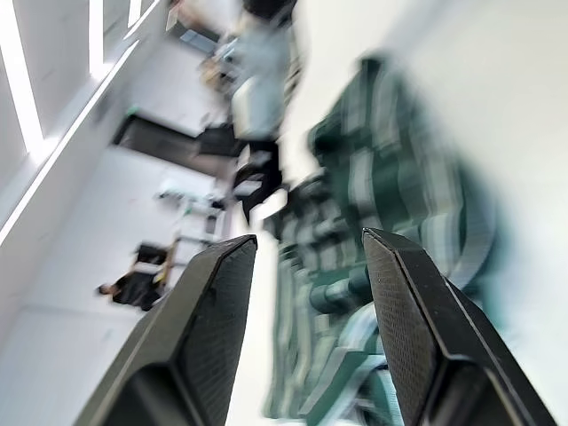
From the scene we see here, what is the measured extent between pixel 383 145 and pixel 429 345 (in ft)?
0.72

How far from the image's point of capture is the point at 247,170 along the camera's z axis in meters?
0.32

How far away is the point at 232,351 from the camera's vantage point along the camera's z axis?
7.1cm

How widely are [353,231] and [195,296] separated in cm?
20.9

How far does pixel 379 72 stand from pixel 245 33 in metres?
0.14

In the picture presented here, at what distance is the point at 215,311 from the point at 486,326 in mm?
60

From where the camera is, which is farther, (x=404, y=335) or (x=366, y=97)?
(x=366, y=97)

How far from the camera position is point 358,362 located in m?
0.18

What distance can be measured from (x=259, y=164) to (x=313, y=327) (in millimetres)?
194

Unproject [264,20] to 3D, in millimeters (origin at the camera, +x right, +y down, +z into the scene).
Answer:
(-30, -205, 266)

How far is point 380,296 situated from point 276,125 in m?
0.27

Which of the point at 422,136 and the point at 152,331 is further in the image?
the point at 422,136

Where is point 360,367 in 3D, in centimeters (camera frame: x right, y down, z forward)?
(4.3, 9.2, 17.6)

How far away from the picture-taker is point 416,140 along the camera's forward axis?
21.8 cm

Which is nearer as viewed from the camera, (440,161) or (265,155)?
(440,161)

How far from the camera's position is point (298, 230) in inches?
13.52

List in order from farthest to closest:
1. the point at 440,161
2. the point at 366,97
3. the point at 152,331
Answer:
1. the point at 366,97
2. the point at 440,161
3. the point at 152,331

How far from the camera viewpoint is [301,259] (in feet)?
1.08

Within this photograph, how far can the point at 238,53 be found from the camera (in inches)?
10.72

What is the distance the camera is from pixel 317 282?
11.09 inches

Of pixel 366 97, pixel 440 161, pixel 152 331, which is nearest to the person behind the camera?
pixel 152 331

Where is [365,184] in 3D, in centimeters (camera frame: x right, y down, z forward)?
(6.3, -3.9, 24.2)

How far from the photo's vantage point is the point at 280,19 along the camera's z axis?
270mm
